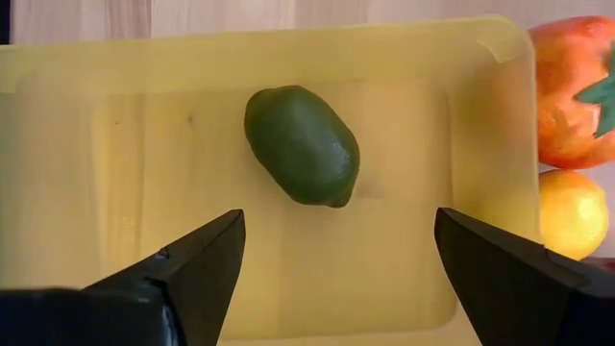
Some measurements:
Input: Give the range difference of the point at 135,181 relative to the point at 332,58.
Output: 3.5cm.
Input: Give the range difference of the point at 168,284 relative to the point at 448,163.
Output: -14.4cm.
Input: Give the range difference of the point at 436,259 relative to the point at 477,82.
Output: 3.0cm.
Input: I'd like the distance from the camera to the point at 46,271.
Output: 19.6cm.
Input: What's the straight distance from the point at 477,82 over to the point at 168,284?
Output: 18.6cm.
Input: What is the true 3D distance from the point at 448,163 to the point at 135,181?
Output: 20.6cm.
